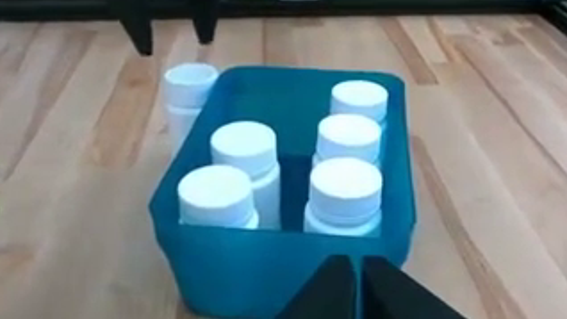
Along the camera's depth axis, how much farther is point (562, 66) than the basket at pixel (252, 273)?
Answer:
0.312 m
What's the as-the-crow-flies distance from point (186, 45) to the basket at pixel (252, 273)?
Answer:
0.419 m
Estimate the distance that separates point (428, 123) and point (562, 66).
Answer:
0.205 m
